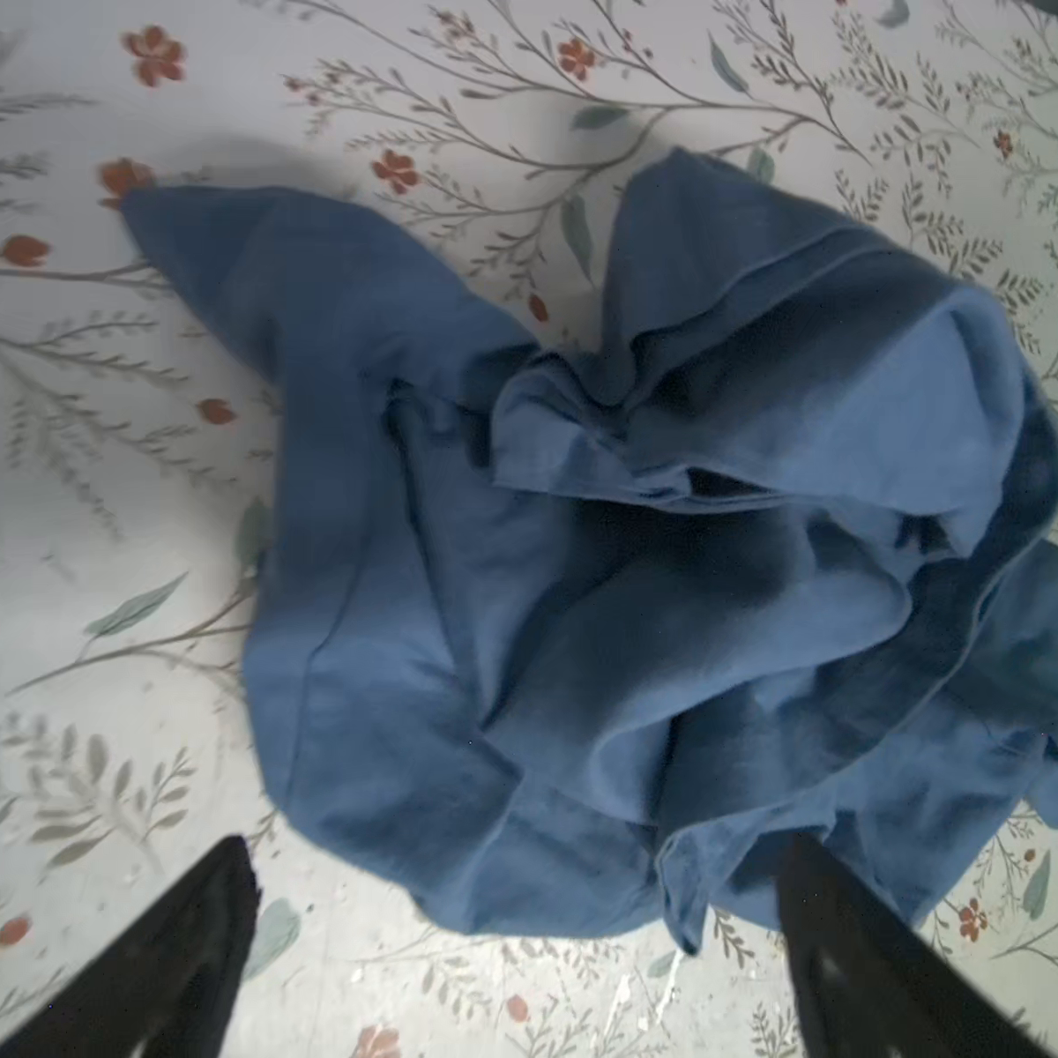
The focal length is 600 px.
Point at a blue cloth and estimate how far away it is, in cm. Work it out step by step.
Pixel: (674, 604)
Opposite edges: (255, 622), (1054, 424)
Size in pixels = sqrt((1054 - 255)**2 + (622 - 424)**2) = 823 px
Actual size ~ 21.5 cm
Distance from the camera = focal length * actual size / size in pixels = 600 * 21.5 / 823 = 15.7 cm
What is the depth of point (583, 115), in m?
0.229
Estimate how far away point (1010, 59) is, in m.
0.328
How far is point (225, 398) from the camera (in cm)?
18.0
